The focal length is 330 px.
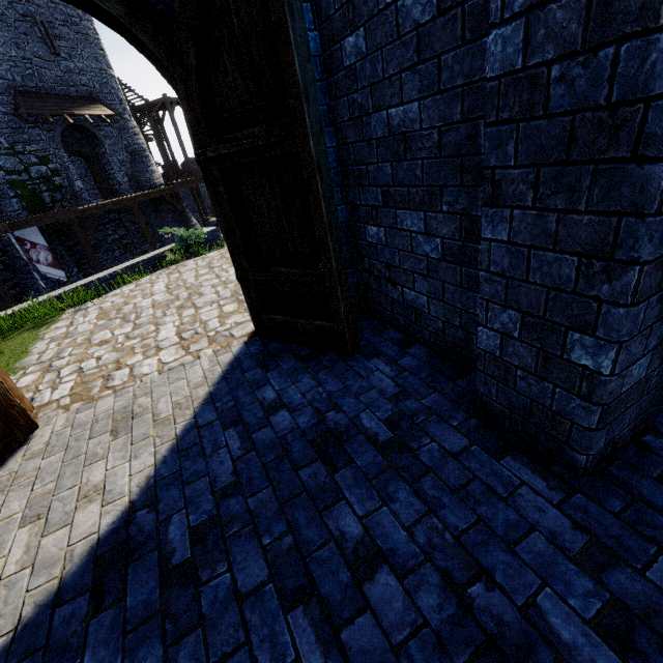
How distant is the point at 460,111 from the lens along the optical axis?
206 cm

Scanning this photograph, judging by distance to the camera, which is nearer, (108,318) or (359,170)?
(359,170)

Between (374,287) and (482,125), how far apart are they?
79.3 inches

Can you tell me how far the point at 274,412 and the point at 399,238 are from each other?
6.39 feet

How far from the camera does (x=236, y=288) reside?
6121mm

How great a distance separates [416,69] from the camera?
7.28ft

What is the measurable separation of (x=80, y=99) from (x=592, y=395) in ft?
91.5

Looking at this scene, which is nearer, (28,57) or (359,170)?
(359,170)

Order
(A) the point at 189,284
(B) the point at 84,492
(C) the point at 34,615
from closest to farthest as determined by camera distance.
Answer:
1. (C) the point at 34,615
2. (B) the point at 84,492
3. (A) the point at 189,284

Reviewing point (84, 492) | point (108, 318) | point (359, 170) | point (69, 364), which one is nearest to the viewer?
point (84, 492)

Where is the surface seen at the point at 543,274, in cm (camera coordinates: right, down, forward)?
(107, -29, 167)

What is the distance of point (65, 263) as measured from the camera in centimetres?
1786

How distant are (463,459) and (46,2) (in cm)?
2964

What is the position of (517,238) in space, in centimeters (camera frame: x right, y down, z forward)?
(96, -48, 172)

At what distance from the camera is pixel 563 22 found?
1.24 m

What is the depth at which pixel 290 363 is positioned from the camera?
11.7ft

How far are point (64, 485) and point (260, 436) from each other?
62.6 inches

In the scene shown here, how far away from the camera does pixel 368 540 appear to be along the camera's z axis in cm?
186

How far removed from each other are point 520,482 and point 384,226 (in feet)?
7.70

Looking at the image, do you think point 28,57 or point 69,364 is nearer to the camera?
point 69,364

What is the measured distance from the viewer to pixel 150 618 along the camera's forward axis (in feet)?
5.66

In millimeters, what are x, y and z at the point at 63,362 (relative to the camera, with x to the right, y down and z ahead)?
(-3799, 434, 4703)

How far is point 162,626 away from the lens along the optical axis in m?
1.69
